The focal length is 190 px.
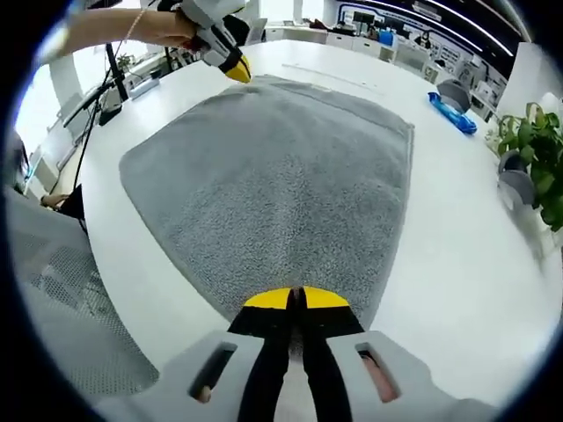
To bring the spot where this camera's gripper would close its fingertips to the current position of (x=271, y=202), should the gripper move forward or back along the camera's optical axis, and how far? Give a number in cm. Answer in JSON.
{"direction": "forward", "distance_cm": 3.6}

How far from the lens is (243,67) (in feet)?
0.737

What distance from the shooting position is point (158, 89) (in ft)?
1.246

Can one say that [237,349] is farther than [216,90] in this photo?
No

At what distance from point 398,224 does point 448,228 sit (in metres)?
0.077

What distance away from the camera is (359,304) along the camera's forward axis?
0.119 m

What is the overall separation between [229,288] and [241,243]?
38 mm

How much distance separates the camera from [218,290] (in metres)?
0.123

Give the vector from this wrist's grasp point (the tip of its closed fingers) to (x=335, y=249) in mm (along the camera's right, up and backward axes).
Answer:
(24, 21, -15)

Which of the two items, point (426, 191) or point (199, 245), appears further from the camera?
point (426, 191)

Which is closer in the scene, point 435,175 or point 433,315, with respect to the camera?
point 433,315

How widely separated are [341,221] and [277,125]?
0.153 meters

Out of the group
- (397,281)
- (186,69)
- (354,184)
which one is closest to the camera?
(397,281)

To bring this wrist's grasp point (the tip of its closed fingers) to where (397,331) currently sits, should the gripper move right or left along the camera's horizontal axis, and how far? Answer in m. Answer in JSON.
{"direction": "right", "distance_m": 0.073}

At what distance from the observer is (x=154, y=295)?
0.114m

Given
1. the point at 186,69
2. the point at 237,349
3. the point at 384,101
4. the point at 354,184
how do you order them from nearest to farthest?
the point at 237,349, the point at 354,184, the point at 384,101, the point at 186,69

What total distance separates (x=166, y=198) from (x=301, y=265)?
0.494 ft

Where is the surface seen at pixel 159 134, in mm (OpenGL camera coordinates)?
(-209, 112, -226)

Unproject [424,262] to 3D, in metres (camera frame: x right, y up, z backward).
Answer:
(0.125, -0.053, -0.136)

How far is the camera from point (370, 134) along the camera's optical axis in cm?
23.0

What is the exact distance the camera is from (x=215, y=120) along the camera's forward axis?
9.40 inches

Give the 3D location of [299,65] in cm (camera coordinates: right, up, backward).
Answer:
(2.4, 39.4, -41.4)

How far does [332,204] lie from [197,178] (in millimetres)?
140

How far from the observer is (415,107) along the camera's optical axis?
0.322m

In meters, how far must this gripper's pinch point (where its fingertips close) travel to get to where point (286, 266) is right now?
0.019

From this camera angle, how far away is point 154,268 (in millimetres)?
127

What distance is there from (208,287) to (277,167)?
130 millimetres
